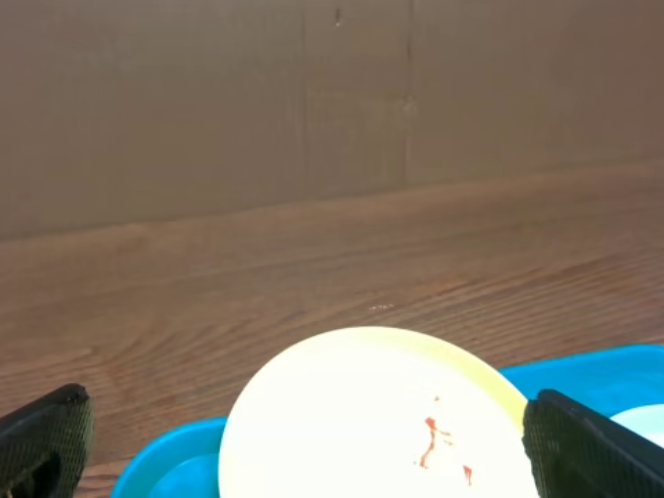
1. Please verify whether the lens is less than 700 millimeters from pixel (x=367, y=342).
Yes.
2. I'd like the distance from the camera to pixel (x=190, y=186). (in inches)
About 23.2 inches.
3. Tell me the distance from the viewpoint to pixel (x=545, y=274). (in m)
About 0.461 meters.
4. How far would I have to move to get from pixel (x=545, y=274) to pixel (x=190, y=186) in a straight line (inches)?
About 17.2 inches.
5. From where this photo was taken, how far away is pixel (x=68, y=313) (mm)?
About 408 millimeters.
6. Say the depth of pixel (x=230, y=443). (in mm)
About 241 millimeters.
